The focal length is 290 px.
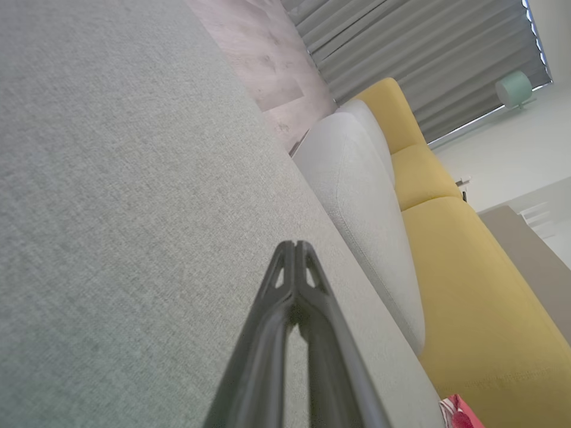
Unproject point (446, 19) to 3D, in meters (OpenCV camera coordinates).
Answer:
(1.622, -1.965, 2.897)

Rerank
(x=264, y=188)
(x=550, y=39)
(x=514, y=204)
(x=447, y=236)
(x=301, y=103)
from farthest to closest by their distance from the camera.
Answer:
(x=550, y=39)
(x=301, y=103)
(x=514, y=204)
(x=447, y=236)
(x=264, y=188)

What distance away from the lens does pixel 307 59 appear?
302.8 cm

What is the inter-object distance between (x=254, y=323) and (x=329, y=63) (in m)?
3.717

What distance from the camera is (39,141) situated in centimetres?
12.6

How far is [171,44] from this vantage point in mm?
260

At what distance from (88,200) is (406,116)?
9.465 ft

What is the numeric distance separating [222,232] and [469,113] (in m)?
3.827

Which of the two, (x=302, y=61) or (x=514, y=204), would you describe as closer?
(x=514, y=204)

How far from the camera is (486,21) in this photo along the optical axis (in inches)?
110.83

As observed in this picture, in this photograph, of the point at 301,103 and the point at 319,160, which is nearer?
the point at 319,160

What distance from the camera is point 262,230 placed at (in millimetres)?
236

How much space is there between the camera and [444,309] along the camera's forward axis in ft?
3.013

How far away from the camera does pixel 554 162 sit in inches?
68.76

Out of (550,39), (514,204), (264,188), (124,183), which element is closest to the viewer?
(124,183)

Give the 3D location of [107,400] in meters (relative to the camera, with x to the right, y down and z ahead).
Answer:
(-0.068, 0.071, 0.106)

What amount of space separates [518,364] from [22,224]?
0.956m

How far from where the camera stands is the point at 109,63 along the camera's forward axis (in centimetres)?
18.3

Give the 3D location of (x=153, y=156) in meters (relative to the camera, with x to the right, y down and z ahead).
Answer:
(-0.079, -0.034, 0.177)

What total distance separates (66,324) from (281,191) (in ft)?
0.712

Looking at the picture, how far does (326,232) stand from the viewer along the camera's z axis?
36.6 cm

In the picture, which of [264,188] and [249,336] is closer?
[249,336]

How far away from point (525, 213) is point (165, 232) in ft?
6.691
